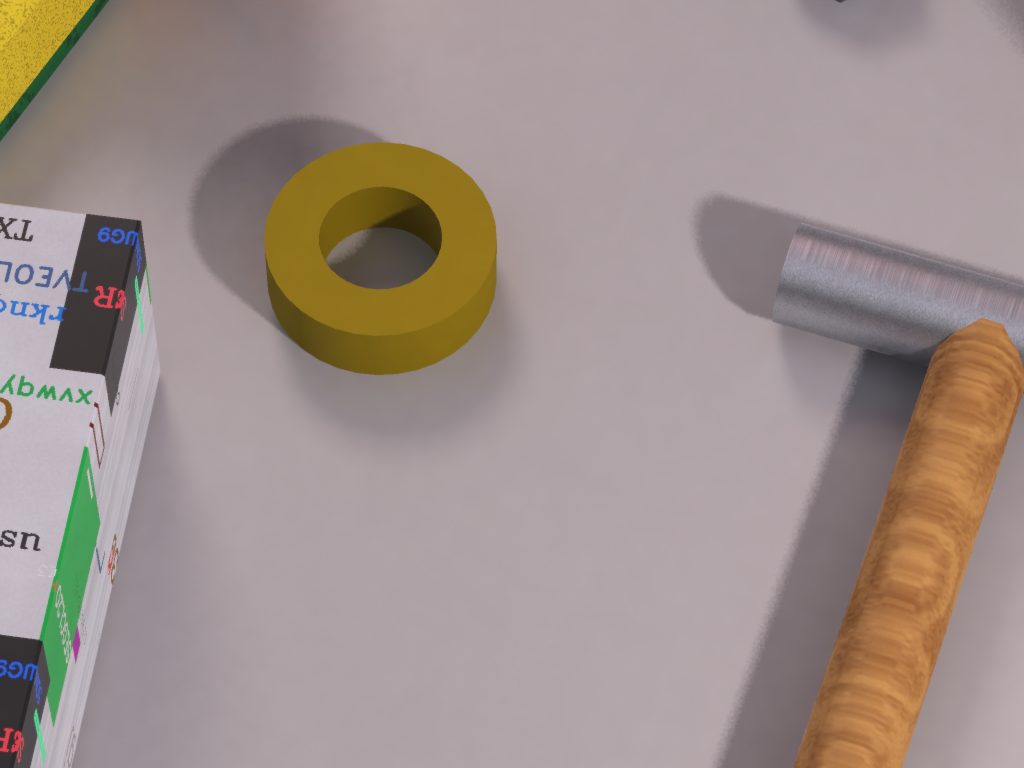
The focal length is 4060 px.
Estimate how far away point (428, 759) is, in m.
0.99
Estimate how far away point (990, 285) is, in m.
1.04
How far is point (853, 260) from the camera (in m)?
1.04
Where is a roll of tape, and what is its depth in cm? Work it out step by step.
Pixel: (390, 315)
Edges: (266, 265), (496, 252)
Size in the image = sqrt((496 - 266)^2 + (265 - 252)^2) = 230 px
True size: about 5.9 cm
Depth = focal length * true size / size in the image = 4060 * 5.9 / 230 = 104.1 cm
